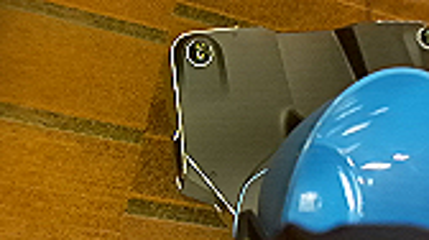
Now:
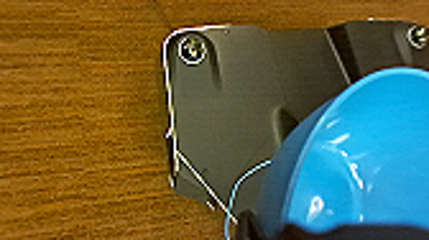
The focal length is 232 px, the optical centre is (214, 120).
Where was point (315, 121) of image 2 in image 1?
on the gripper
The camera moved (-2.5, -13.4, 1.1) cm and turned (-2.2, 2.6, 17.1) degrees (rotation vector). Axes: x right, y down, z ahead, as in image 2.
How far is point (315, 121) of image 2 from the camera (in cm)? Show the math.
In image 1: it moves with the camera, so can't triangulate
Estimated depth ~ 12.0 cm
